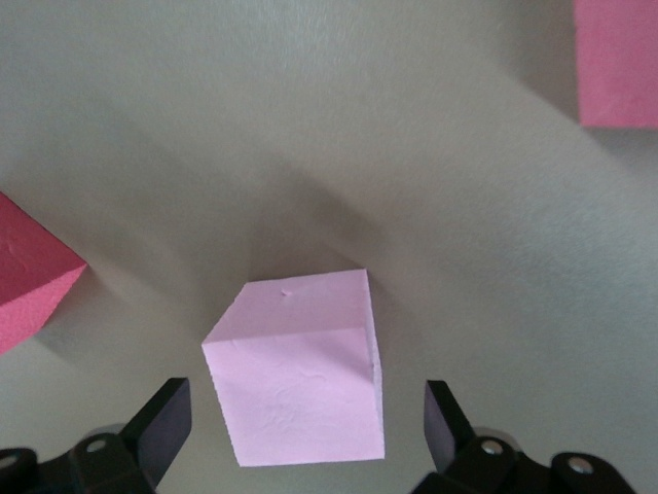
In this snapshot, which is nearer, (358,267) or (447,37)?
(447,37)

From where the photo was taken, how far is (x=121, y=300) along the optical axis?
220mm

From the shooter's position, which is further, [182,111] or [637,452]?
[637,452]

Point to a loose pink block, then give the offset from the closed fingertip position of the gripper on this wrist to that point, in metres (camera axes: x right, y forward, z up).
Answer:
[298,377], offset (-0.002, -0.014, 0.015)

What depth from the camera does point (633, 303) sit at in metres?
0.19

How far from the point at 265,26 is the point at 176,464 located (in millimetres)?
260

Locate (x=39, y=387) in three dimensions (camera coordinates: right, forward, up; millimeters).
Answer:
(-183, 247, -85)

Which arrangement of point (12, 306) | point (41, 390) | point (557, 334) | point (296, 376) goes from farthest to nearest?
point (41, 390), point (557, 334), point (12, 306), point (296, 376)

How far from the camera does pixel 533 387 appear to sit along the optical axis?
0.21 metres

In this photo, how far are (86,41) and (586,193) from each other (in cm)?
23.3

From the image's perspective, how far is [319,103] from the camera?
0.575 ft

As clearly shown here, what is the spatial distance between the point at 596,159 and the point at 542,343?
0.301 ft

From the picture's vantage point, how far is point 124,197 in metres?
0.20

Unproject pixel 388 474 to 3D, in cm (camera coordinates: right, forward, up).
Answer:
(3.3, 23.7, -13.4)

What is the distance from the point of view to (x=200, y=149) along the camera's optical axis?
187 millimetres

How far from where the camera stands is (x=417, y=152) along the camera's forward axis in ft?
0.58

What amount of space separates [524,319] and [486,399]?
0.166 feet

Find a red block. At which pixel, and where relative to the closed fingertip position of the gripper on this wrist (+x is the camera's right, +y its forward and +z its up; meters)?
(26, 283), offset (-0.130, 0.016, 0.048)

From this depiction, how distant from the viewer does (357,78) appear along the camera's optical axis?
0.559 ft
